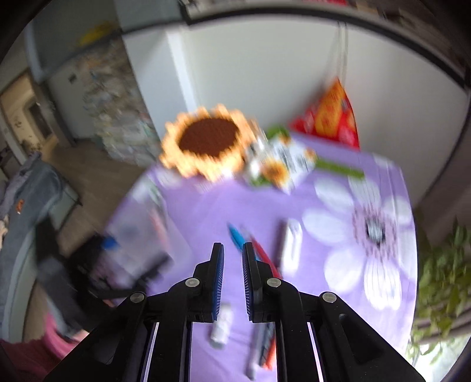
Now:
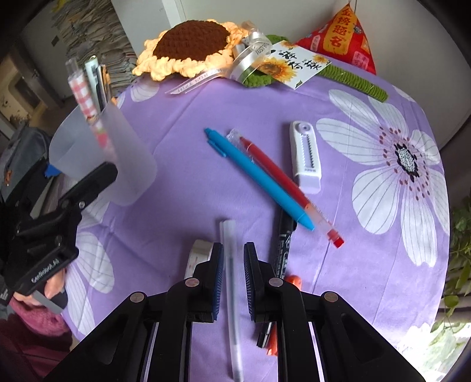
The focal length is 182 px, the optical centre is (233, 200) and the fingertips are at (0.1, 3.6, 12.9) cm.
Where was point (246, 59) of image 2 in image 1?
[253, 164]
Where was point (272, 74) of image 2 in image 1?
[272, 177]
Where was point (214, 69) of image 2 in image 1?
[227, 168]
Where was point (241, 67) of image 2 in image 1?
[249, 173]
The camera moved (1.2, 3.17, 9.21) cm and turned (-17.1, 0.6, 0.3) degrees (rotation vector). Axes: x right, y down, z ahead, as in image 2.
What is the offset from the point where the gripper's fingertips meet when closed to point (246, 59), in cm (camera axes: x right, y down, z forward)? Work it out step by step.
Match in image 1: (253, 164)
Lens distortion: too large to triangulate
Depth by eye ≈ 16.9 cm
Right of the camera ≈ 1.5 cm
Down from the camera ≈ -17.0 cm
From the fingertips = (right, down, depth) - fingertips = (1.5, -17.0, 16.9) - (0.1, 3.6, 12.9) = (1.4, -20.6, 4.0) cm
Between the fingers? no
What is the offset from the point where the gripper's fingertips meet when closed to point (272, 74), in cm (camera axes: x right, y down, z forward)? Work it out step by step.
Match in image 1: (272, 177)
Lens distortion: too large to triangulate
Depth by eye ≈ 18.1 cm
Right of the camera ≈ 4.8 cm
Down from the camera ≈ -15.6 cm
From the fingertips = (right, down, depth) - fingertips = (4.8, -15.6, 18.1) - (0.1, 3.6, 12.9) = (4.7, -19.2, 5.2) cm
Between the fingers? no
